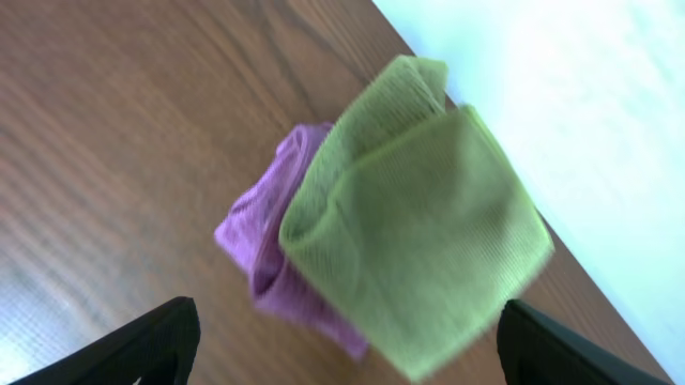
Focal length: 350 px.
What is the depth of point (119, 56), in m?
0.25
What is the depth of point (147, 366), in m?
0.07
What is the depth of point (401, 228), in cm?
20.1
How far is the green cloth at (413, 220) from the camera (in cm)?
19.8
